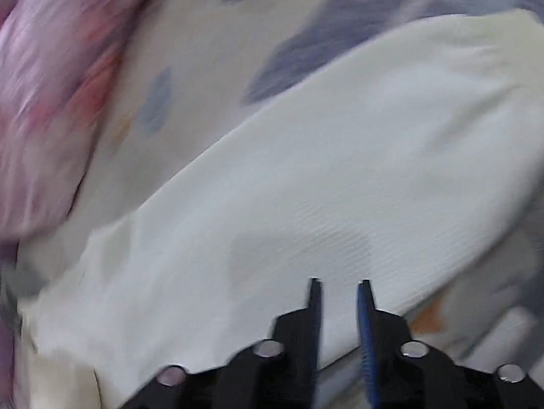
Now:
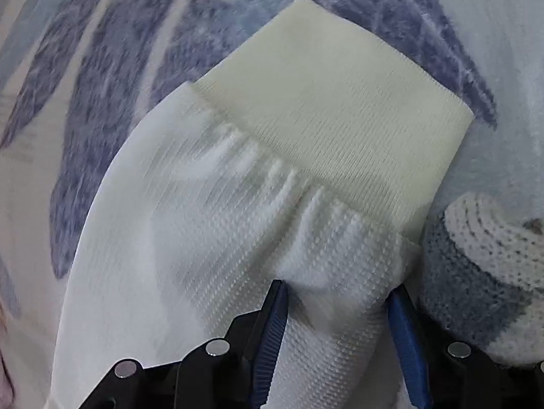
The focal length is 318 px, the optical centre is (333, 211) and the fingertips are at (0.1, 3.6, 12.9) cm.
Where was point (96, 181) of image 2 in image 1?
[344, 46]
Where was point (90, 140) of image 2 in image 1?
[340, 23]
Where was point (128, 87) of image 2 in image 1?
[387, 7]
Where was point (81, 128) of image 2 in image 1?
[331, 14]
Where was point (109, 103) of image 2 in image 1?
[368, 9]
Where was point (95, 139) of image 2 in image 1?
[346, 24]
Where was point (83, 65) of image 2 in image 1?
out of view
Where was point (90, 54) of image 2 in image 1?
out of view
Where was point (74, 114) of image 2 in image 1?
[329, 4]
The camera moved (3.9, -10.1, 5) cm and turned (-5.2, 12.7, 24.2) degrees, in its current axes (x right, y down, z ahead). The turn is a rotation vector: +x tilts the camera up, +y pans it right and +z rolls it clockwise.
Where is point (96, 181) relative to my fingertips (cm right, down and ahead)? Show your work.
Match in image 1: (344, 46)
Lens distortion: too large to triangulate
Estimated depth ≈ 14.2 cm
Right of the camera ≈ -13.4 cm
Down from the camera ≈ -1.7 cm
From the fingertips = (right, down, depth) - fingertips = (-13.4, -1.7, 14.2) - (0.1, 3.6, 12.9) = (-13.5, -5.3, 1.3) cm
Between the fingers? no
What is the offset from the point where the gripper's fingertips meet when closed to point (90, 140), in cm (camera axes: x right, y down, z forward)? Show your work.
Match in image 1: (340, 23)
Lens distortion: too large to triangulate
Estimated depth ≈ 14.1 cm
Right of the camera ≈ -14.2 cm
Down from the camera ≈ -4.1 cm
From the fingertips = (right, down, depth) - fingertips = (-14.2, -4.1, 14.1) - (0.1, 3.6, 12.9) = (-14.3, -7.7, 1.2) cm
Between the fingers? no
